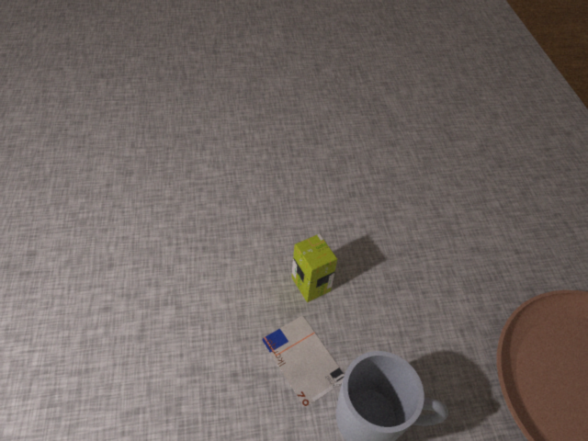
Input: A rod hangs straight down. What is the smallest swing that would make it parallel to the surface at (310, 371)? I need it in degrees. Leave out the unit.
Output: 90
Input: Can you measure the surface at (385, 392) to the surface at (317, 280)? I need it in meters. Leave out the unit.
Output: 0.133
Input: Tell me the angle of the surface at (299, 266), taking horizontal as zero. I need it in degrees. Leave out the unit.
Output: 90
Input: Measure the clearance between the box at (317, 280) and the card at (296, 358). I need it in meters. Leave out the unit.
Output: 0.018
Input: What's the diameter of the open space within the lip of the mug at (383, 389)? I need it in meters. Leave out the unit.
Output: 0.062
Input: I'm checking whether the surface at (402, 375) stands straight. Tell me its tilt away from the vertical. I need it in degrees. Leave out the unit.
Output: 1
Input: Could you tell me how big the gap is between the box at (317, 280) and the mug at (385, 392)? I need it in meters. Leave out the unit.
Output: 0.104
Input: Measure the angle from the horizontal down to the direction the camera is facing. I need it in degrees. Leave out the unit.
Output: 53
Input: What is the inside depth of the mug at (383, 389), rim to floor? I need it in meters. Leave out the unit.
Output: 0.080
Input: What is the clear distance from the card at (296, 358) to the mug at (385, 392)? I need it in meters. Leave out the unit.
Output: 0.009
